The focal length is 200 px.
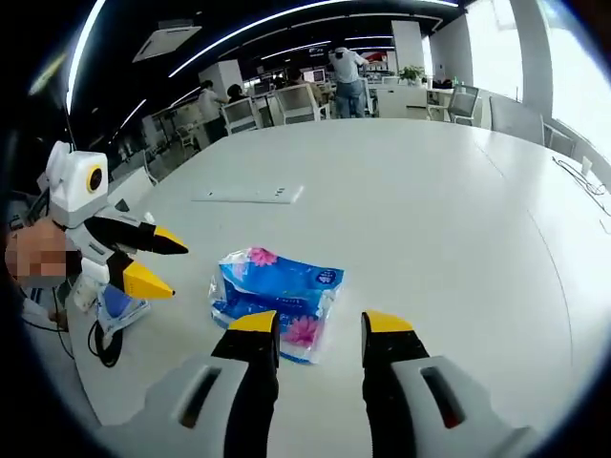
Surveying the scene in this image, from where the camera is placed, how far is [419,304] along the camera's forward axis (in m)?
0.168

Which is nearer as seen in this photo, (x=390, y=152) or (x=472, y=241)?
(x=472, y=241)

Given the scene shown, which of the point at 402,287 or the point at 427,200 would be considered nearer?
the point at 402,287

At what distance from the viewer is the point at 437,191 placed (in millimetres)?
295

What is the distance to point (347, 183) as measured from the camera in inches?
14.00

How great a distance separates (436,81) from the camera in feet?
6.999

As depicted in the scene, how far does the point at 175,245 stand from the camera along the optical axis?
173 mm

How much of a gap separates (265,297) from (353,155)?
38.1cm

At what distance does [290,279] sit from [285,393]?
124 millimetres

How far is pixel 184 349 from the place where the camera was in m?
0.160

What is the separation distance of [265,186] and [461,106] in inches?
90.83

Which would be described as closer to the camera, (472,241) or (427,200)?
(472,241)

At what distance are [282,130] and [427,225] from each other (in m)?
0.731

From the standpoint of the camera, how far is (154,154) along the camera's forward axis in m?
3.690

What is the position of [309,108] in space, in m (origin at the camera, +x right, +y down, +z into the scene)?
(-0.071, -1.307, 2.050)

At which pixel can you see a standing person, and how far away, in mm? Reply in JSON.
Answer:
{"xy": [348, 72], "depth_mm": 1901}

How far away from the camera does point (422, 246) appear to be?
0.724 ft

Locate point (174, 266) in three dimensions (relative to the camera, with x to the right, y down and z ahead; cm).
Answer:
(-23.4, 7.4, 26.8)
